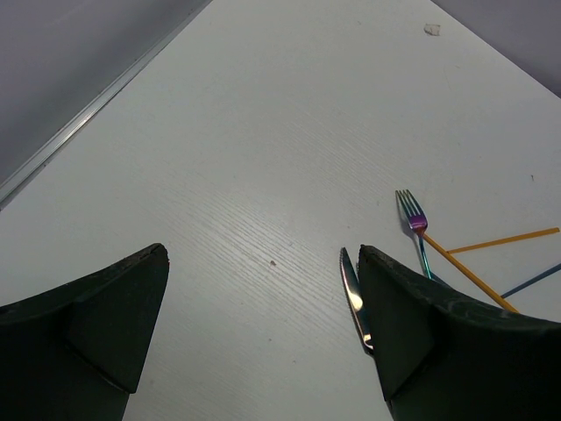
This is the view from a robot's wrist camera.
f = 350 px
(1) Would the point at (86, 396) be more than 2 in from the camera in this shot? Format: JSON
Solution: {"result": true}
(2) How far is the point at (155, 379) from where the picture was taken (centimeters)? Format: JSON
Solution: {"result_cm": 32.3}
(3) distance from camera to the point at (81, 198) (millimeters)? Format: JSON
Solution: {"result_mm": 350}
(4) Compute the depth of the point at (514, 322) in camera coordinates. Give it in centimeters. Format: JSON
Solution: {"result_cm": 6.6}
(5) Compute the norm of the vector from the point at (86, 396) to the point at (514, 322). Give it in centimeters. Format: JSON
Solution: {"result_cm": 10.0}
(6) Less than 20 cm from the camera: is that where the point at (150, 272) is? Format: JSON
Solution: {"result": true}
